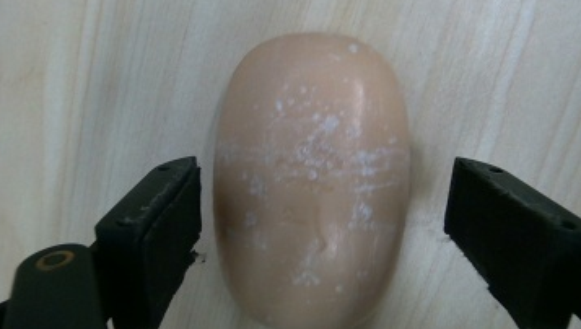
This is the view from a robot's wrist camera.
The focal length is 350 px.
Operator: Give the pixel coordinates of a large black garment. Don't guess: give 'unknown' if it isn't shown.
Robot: unknown
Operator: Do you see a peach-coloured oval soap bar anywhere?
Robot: Yes
